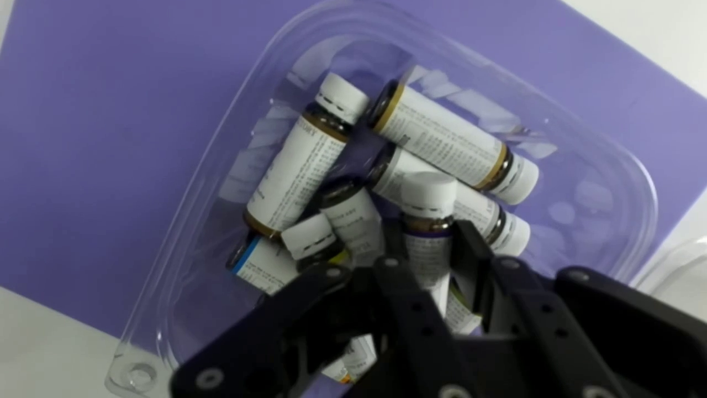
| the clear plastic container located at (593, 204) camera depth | 20.4cm. |
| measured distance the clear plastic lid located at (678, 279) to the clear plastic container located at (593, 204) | 6.8cm. |
